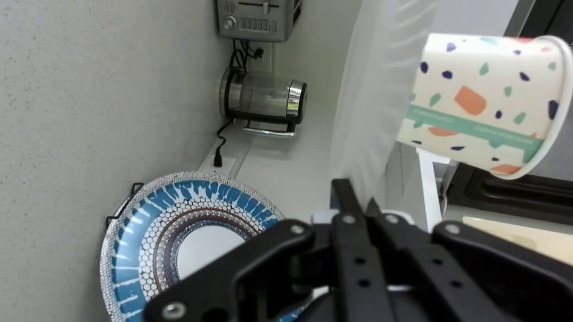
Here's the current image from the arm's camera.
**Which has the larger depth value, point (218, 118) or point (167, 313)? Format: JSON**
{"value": "point (218, 118)"}

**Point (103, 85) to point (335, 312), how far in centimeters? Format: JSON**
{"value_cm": 58.3}

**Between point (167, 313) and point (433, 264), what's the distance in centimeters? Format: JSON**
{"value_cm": 6.7}

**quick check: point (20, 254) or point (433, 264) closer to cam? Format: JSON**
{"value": "point (433, 264)"}

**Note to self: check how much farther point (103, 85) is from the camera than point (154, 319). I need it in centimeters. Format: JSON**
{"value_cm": 48.4}

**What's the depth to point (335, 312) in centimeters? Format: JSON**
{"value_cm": 8.7}

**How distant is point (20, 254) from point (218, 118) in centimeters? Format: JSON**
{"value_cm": 69.8}

